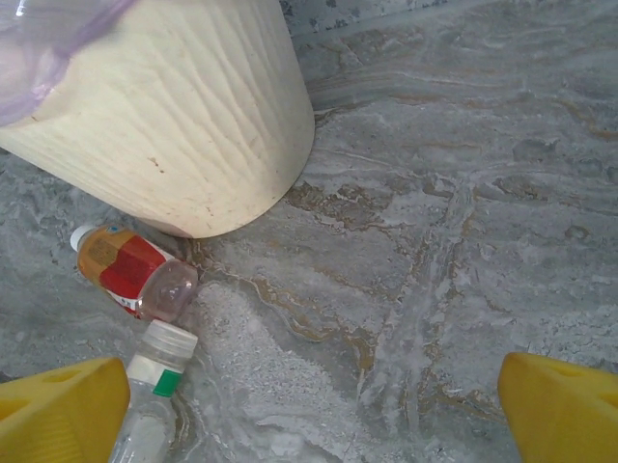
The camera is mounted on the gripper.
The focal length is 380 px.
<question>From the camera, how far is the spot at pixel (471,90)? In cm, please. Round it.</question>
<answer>The spot at pixel (471,90) sits about 35 cm away.</answer>
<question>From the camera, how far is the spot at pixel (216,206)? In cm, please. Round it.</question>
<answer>The spot at pixel (216,206) sits about 32 cm away.</answer>
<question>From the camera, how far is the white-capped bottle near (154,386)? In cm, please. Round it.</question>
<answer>The white-capped bottle near (154,386) sits about 27 cm away.</answer>
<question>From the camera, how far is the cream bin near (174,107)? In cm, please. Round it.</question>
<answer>The cream bin near (174,107) sits about 22 cm away.</answer>
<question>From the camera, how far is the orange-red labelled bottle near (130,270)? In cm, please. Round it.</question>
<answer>The orange-red labelled bottle near (130,270) sits about 30 cm away.</answer>
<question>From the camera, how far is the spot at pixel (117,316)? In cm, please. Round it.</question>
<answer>The spot at pixel (117,316) sits about 36 cm away.</answer>
